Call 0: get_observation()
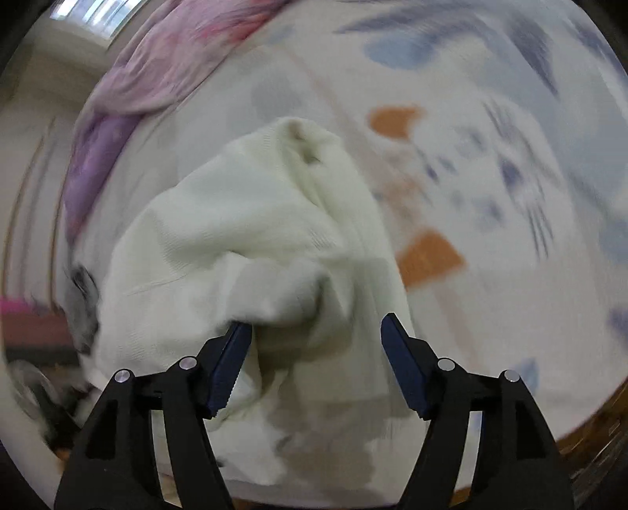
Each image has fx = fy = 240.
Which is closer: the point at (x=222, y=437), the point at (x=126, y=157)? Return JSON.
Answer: {"estimate": "point at (x=222, y=437)"}
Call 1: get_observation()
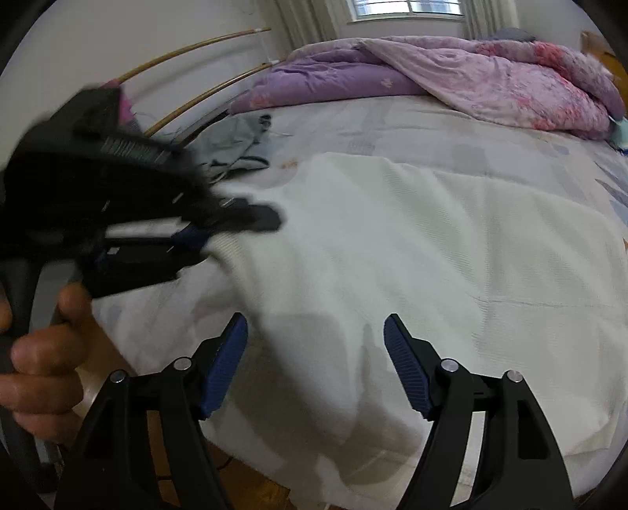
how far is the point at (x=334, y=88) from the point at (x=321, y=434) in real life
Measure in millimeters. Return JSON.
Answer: {"estimate_mm": 850}
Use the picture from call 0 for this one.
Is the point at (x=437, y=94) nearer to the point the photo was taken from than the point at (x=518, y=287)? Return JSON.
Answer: {"estimate": false}
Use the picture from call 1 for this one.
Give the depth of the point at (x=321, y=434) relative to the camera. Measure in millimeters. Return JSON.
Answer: {"estimate_mm": 145}
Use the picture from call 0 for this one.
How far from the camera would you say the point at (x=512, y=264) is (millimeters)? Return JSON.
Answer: {"estimate_mm": 126}
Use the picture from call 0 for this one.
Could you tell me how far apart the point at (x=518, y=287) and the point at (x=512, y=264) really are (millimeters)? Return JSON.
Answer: {"estimate_mm": 17}
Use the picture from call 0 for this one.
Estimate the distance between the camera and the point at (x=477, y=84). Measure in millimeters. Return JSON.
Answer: {"estimate_mm": 146}
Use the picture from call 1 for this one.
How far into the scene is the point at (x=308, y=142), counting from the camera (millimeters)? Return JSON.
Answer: {"estimate_mm": 500}
